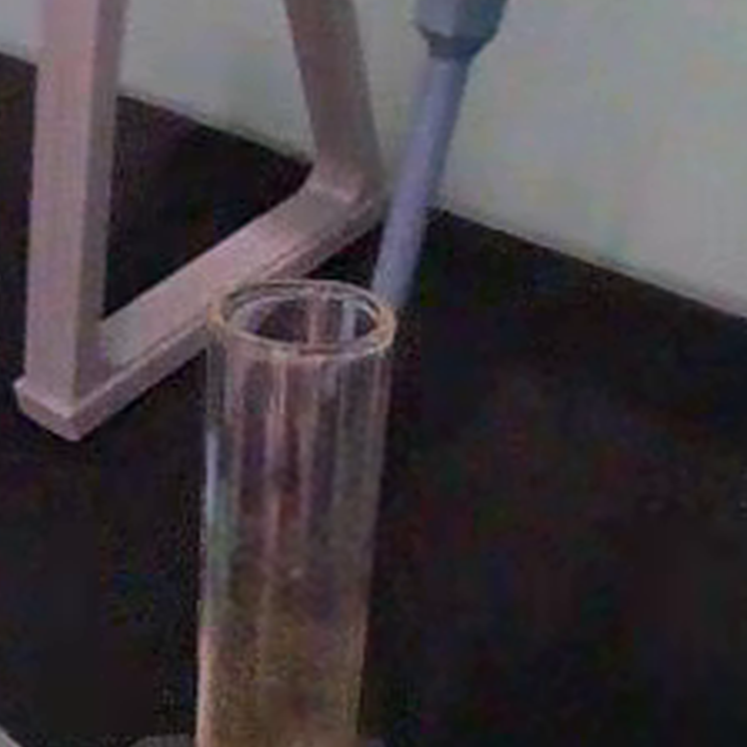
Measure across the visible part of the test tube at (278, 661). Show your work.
Real size ~ 1.5 cm
Edge pixels: (202, 656), (362, 667)
Size in the image = sqrt((362 - 202)**2 + (667 - 656)**2) = 160 px
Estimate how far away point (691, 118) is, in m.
0.406
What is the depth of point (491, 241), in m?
0.467
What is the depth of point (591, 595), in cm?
33.6
